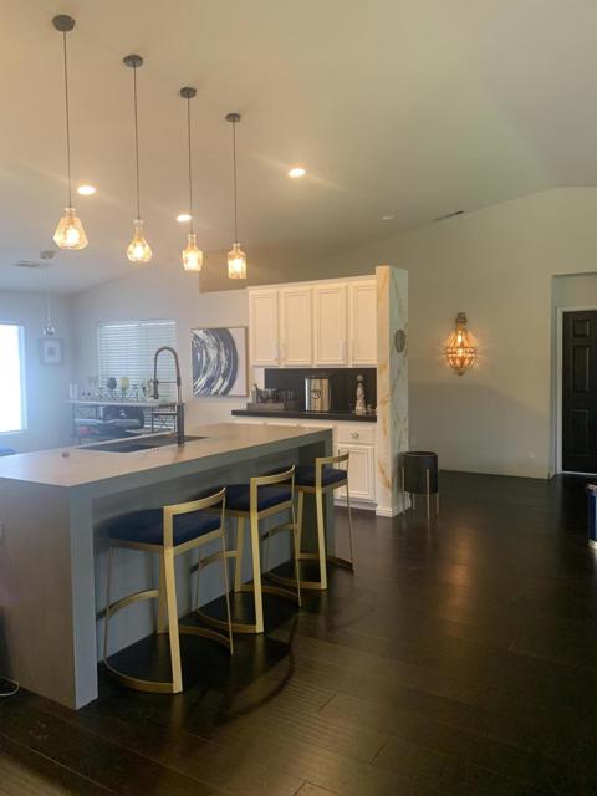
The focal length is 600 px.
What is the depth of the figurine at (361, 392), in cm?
560.3
